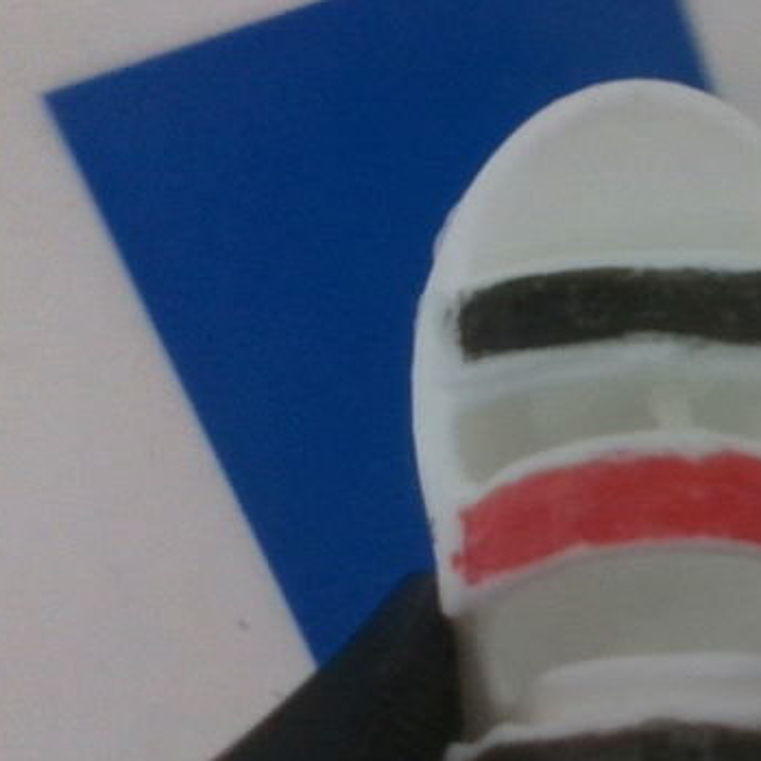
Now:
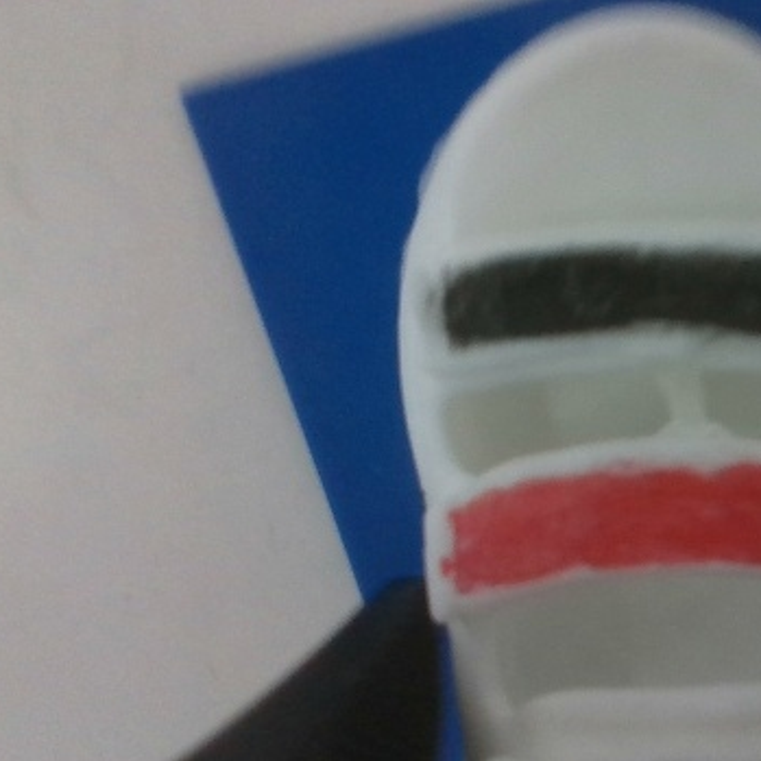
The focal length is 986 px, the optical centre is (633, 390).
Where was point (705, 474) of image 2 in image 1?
moved
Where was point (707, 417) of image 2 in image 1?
moved
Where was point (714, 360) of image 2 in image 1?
moved
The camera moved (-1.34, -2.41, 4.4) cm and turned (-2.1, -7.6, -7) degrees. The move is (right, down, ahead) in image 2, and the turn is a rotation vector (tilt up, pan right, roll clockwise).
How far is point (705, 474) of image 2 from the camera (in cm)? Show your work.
In image 1: it moved, so can't triangulate
Estimated depth ≈ 9.2 cm
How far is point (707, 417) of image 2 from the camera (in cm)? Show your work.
In image 1: it moved, so can't triangulate
Estimated depth ≈ 9.9 cm
